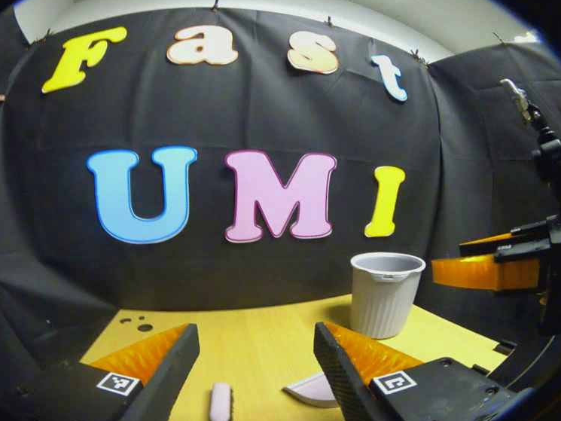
[request] how far away is pixel [394, 107] from the camera in this shot
Give it in millimeters.
[reply] approx. 872 millimeters
[request] how far away is pixel [125, 245] from the camera in this shot
Give it in millimeters.
[reply] approx. 622 millimeters
[request] how far away is pixel [125, 54] from the camera in this shot
Give it in millimeters.
[reply] approx. 521 millimeters
[request] how far away is the yellow worktop near [258, 364] from the camera in this shot
Give it in millimeters.
[reply] approx. 466 millimeters
[request] how far away is pixel [333, 261] from the camera in this shot
Give it in millimeters.
[reply] approx. 860 millimeters
